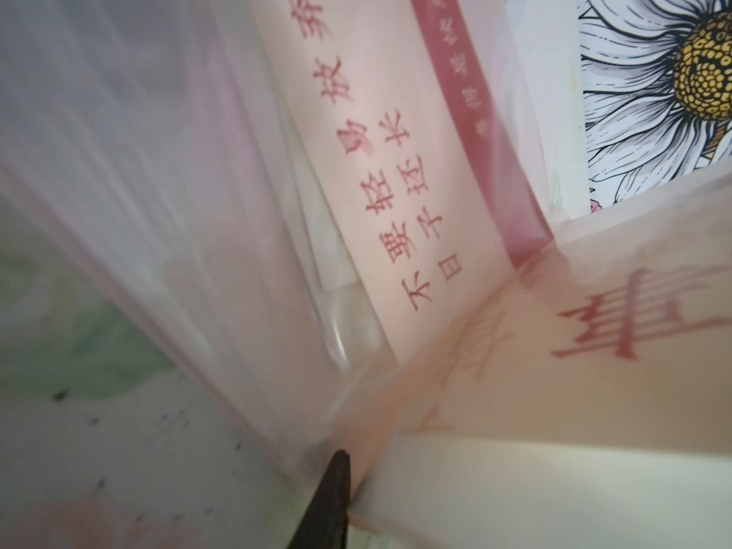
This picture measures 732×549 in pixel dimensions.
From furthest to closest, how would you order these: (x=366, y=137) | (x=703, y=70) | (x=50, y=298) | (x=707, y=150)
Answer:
(x=707, y=150) > (x=703, y=70) > (x=366, y=137) > (x=50, y=298)

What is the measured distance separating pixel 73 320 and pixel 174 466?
0.121 ft

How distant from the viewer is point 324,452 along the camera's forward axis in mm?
102

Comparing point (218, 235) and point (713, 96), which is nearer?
point (218, 235)

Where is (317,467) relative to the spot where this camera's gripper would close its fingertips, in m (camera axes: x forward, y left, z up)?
(0.008, 0.022, -0.005)

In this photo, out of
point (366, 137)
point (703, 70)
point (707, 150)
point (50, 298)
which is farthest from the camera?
point (707, 150)

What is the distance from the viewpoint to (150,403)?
6.9 centimetres

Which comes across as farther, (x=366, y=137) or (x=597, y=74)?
(x=597, y=74)

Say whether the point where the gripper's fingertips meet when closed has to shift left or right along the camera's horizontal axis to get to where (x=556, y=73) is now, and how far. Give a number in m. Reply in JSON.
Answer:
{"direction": "right", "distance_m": 0.173}

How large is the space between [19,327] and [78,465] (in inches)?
1.06

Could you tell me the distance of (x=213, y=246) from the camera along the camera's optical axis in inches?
2.97

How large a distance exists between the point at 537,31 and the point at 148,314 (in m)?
0.319

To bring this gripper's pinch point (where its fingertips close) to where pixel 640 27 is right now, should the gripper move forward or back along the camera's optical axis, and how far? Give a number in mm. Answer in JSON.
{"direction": "forward", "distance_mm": 238}

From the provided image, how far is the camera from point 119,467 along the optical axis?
0.215 feet

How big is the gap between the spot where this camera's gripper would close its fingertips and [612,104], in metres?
0.495

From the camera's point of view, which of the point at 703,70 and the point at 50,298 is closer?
the point at 50,298

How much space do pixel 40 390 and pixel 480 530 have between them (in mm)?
86

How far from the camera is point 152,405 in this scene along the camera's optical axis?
0.069 m

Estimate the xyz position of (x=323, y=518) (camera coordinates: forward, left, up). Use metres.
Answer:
(0.066, 0.009, -0.050)

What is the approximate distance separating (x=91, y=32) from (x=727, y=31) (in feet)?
1.681

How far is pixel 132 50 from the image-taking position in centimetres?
6.5

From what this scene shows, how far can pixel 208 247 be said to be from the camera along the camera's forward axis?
0.075m

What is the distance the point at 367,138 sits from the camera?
86mm

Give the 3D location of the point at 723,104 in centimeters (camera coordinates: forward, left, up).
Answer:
(32.7, -39.7, 17.7)

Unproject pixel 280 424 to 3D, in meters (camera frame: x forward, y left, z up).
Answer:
(0.091, 0.025, -0.042)

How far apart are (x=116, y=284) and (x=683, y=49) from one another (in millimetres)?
523

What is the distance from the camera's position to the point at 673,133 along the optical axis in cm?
36.5
